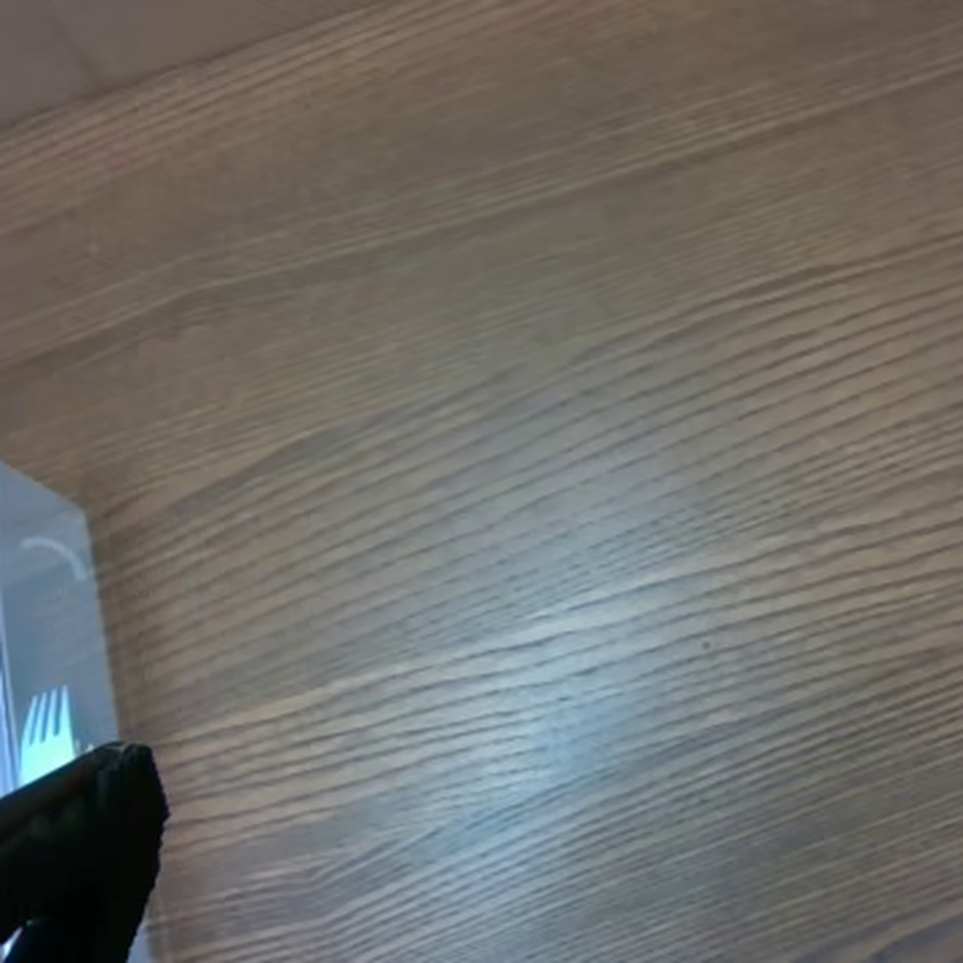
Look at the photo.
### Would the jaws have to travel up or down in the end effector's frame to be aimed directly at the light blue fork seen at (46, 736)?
down

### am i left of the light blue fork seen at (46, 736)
No.

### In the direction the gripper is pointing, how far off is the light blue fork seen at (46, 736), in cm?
18.7

